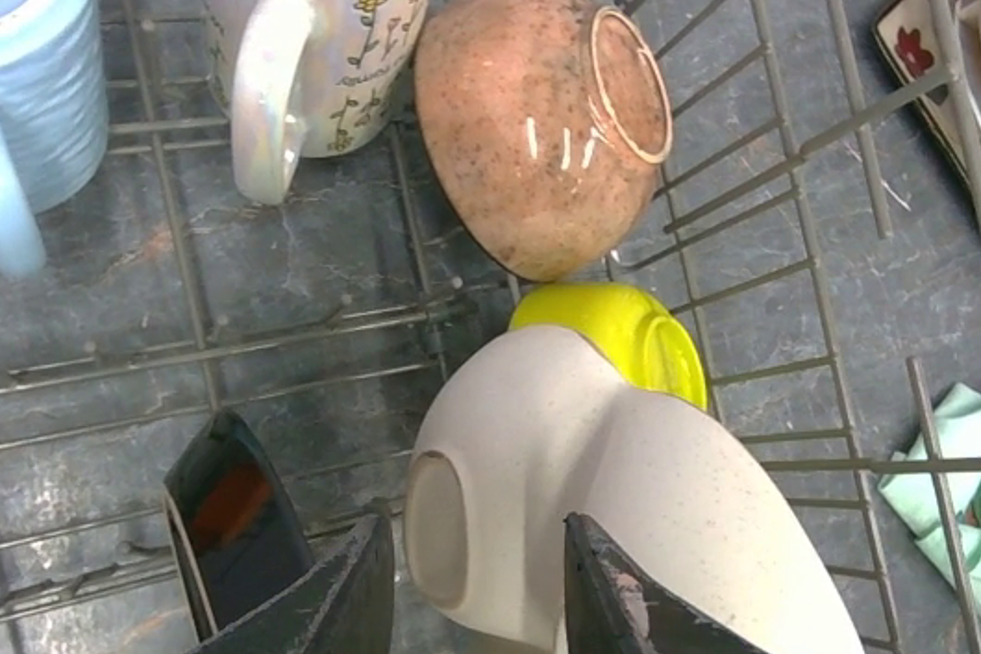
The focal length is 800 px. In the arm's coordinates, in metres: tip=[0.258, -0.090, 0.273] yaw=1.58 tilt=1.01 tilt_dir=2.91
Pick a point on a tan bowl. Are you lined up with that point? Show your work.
Tan bowl: at (541, 102)
Spot straight below the gripper: (294, 507)
Offset right in the image ≈ 0.072 m
Offset up in the image ≈ 0.152 m
Image right, in the arm's axes = (cos(yaw), sin(yaw)) = (cos(1.58), sin(1.58)) = (-0.009, 1.000)
Image up, in the arm's axes = (-sin(yaw), cos(yaw)) = (-1.000, -0.009)
Move = offset right · image right + offset up · image up = 0.072 · (-0.009, 1.000) + 0.152 · (-1.000, -0.009) = (-0.153, 0.071) m
New position = tip + move = (0.258, -0.090) + (-0.153, 0.071) = (0.105, -0.019) m
Distance to move = √((-0.153)² + 0.071²) = 0.169 m
Lined up (within 0.02 m)? 0.169 ≥ 0.02, so no
